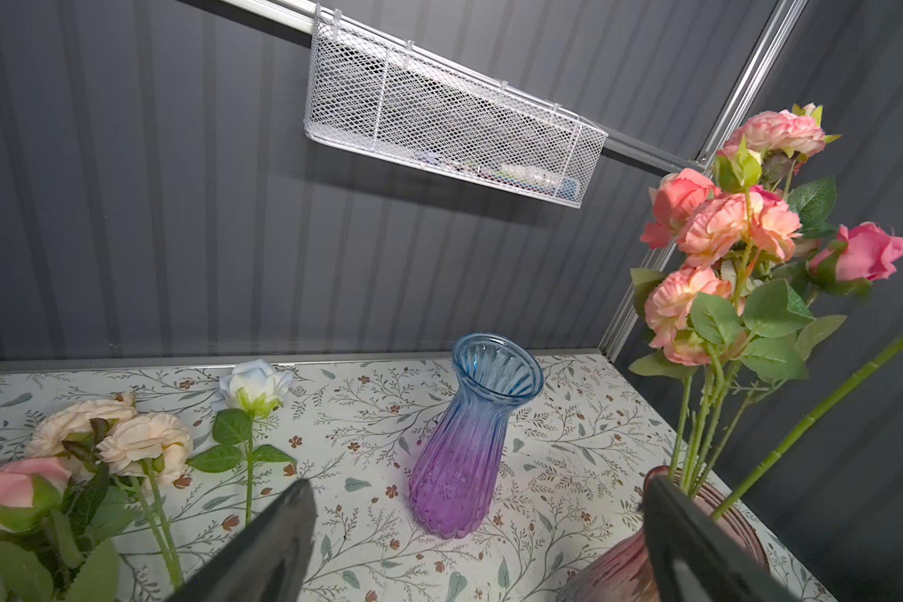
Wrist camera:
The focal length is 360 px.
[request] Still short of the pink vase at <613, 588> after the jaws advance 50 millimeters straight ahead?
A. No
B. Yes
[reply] B
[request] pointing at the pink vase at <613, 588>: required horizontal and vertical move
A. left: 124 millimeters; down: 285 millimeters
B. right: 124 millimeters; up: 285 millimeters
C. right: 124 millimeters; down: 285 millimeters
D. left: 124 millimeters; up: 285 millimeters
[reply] C
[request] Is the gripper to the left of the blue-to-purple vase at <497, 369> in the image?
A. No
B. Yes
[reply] B
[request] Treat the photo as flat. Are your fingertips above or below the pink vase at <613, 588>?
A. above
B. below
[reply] A
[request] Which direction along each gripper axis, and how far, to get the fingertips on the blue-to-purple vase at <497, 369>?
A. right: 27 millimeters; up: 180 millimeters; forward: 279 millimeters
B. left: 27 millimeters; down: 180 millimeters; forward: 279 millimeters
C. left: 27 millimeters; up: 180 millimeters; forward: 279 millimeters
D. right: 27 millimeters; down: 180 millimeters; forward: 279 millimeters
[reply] D
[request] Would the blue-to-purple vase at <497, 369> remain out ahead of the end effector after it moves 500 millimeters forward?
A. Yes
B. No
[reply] B
